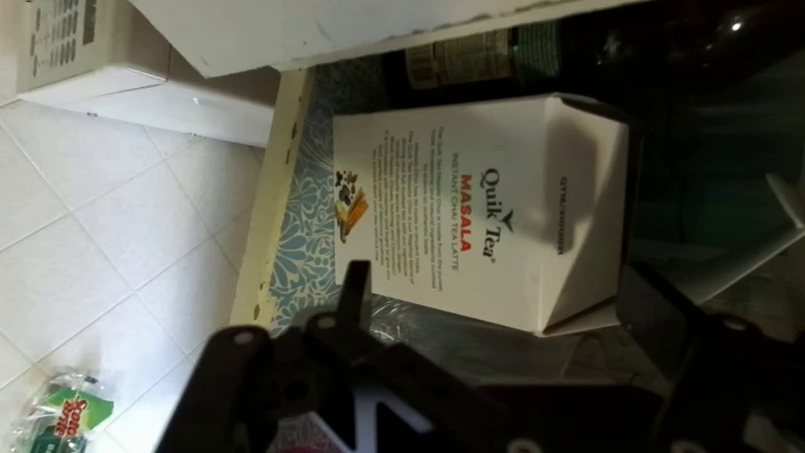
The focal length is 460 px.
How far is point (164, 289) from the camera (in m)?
0.547
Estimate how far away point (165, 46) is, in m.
0.276
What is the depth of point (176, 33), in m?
0.197
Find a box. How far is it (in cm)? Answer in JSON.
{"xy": [433, 208], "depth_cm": 21.1}
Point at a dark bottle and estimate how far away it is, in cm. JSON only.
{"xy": [485, 57], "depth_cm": 23.1}
